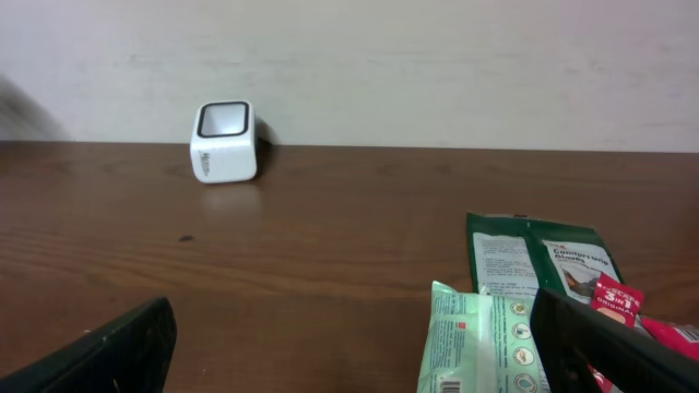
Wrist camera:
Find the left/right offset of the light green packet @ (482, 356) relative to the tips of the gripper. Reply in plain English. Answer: The left/right displacement of the light green packet @ (482, 356) relative to the tool tip is 92 mm to the right.
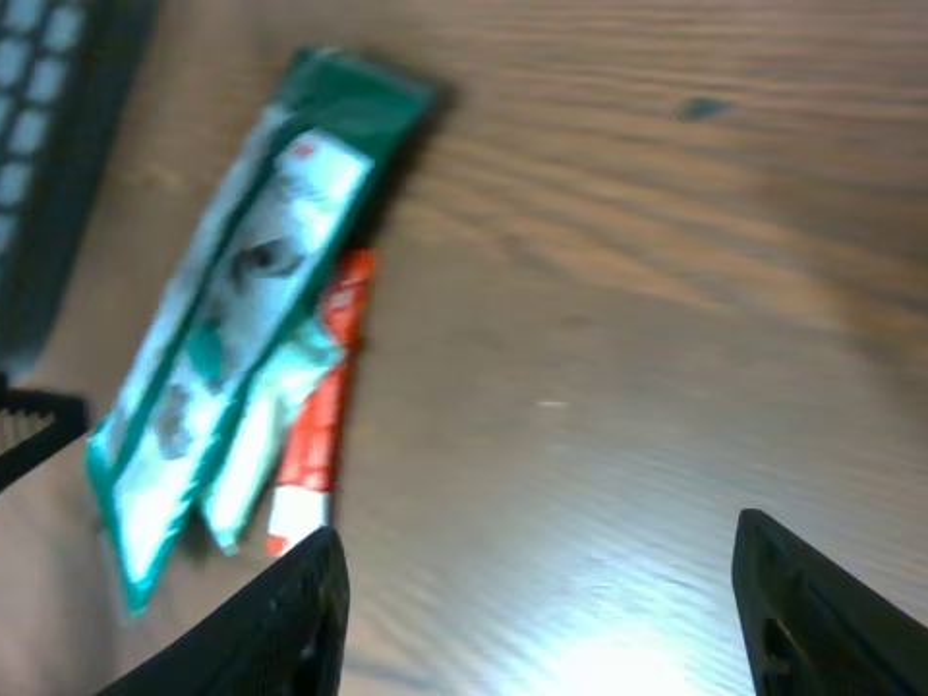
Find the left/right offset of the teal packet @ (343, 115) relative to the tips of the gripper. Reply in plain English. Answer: The left/right displacement of the teal packet @ (343, 115) relative to the tool tip is 92 mm to the left.
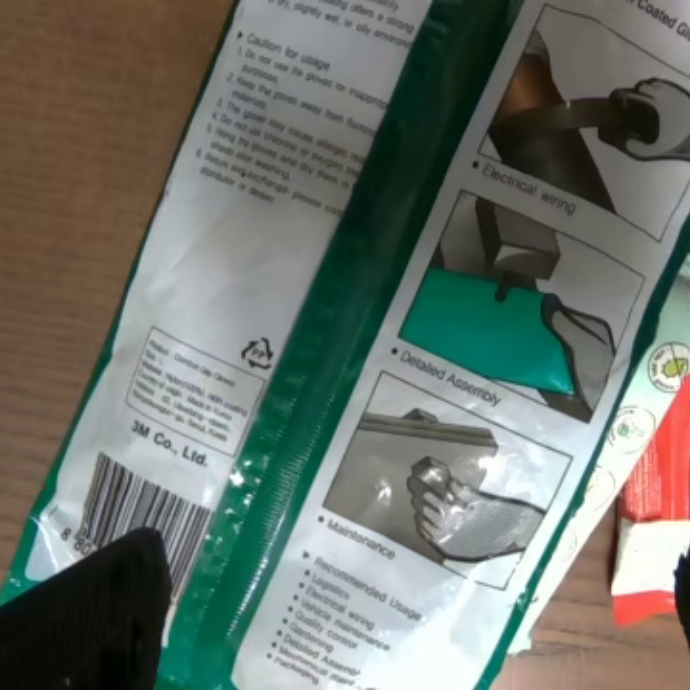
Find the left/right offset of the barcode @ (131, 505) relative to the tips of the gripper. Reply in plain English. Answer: The left/right displacement of the barcode @ (131, 505) relative to the tool tip is 76 mm to the left.
